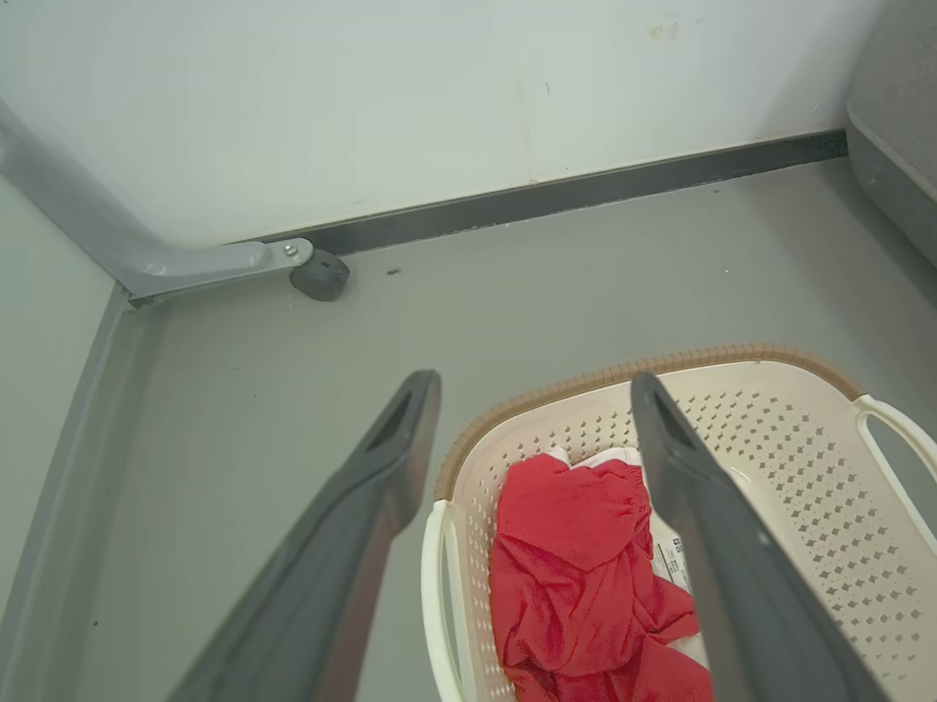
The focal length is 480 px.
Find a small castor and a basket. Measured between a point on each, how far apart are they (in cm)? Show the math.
Small castor: at (321, 277), depth ~ 54.2 cm
Basket: at (780, 413), depth ~ 36.3 cm
Difference in the image plane ~ 45.6 cm
Depth difference = 54.2 - 36.3 = 17.9 cm
Straight-line distance = sqrt(difference in the image plane**2 + depth difference**2) = sqrt(45.6**2 + 17.9**2) = 49.0 cm
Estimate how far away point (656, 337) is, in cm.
52.5
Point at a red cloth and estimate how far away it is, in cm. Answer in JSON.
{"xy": [588, 612], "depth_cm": 33.6}
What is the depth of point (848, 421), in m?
0.325
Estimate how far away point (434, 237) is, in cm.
62.3
